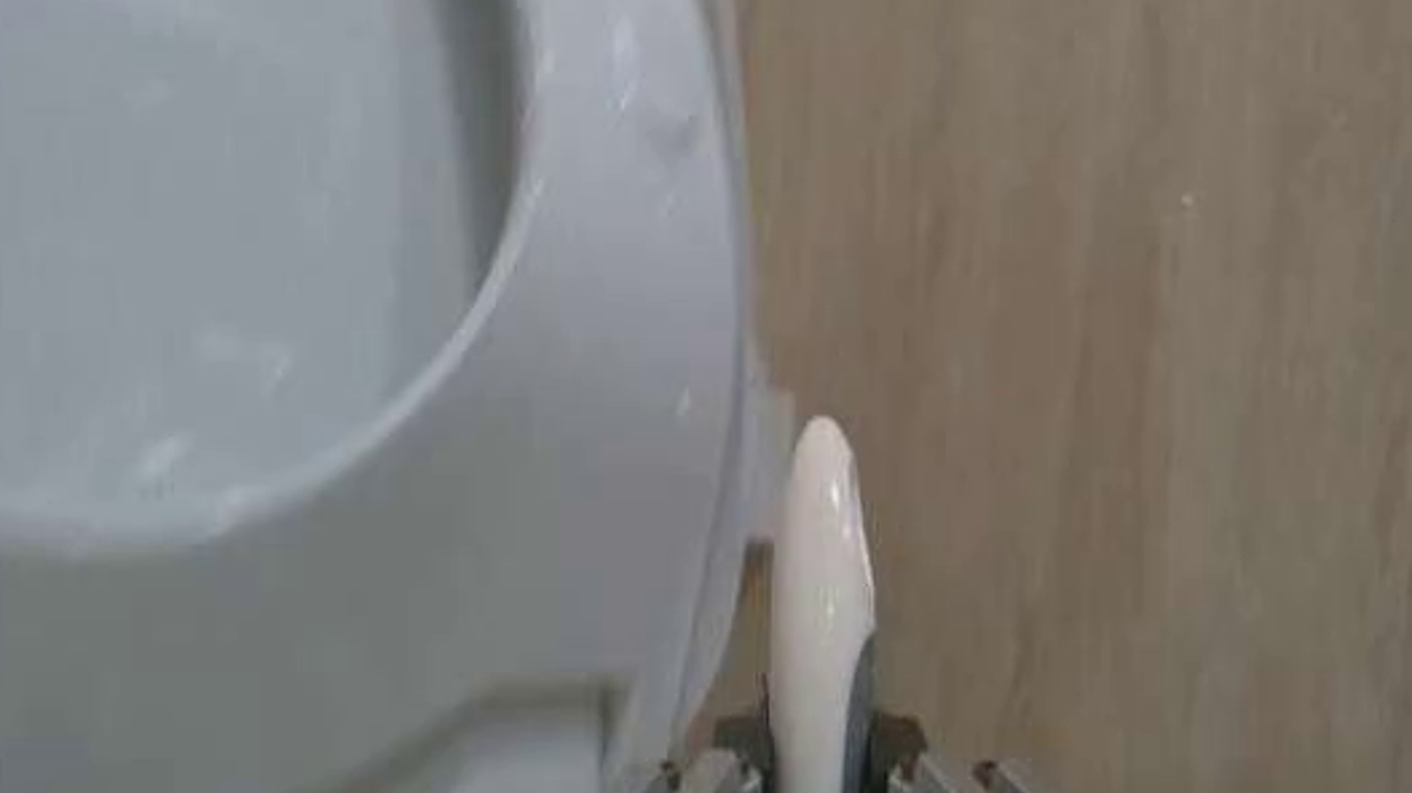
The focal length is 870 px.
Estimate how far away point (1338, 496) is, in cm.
41.1
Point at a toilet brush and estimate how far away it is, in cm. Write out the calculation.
Position in the image: (823, 617)
Opposite edges: (769, 627), (873, 633)
Size in pixels = √((873 - 769)² + (633 - 627)²) = 104 px
Actual size ≈ 2.3 cm
Depth = focal length · actual size / size in pixels = 870 · 2.3 / 104 = 19.2 cm
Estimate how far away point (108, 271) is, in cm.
23.9
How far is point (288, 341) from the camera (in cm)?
26.1
